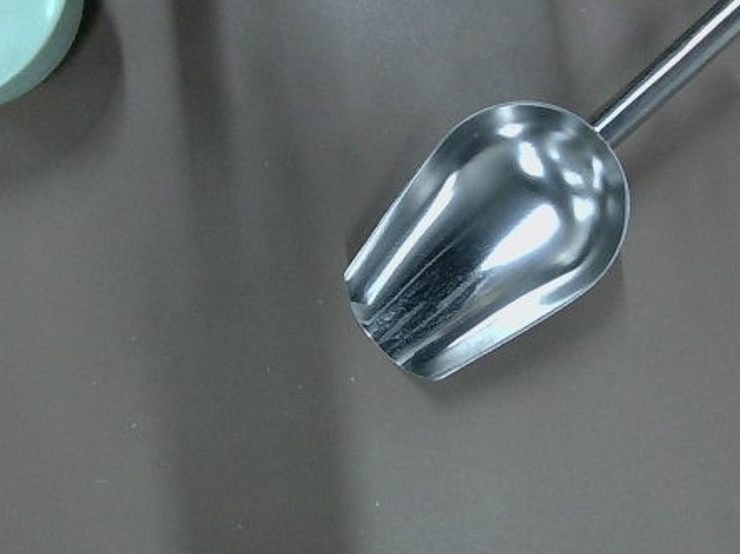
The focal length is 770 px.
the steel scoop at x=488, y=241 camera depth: 36.5 centimetres
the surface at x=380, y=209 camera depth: 39.7 centimetres
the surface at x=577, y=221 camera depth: 35.7 centimetres
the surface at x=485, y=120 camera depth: 35.3 centimetres
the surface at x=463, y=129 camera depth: 35.5 centimetres
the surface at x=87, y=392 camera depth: 40.8 centimetres
